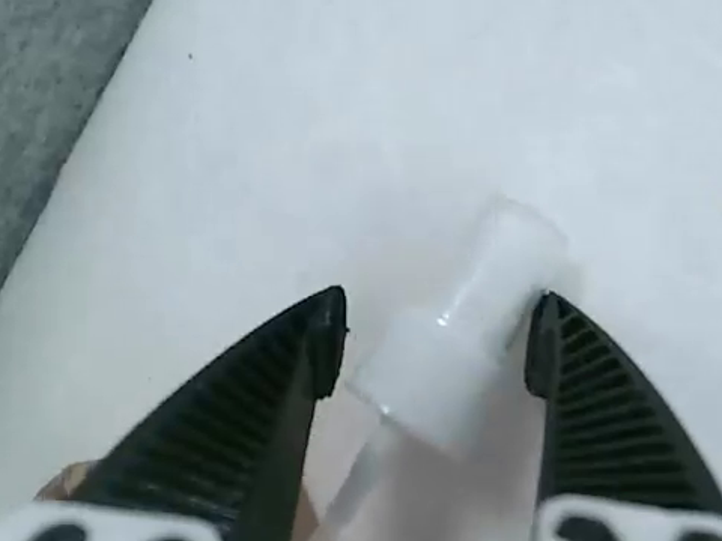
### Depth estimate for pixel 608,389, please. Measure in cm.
10.3 cm

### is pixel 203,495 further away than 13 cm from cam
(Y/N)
N

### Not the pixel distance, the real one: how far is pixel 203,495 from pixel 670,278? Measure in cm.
9.8 cm

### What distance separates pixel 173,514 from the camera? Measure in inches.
3.3 in

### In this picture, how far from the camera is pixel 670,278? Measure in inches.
5.3 in

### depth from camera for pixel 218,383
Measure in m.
0.107 m

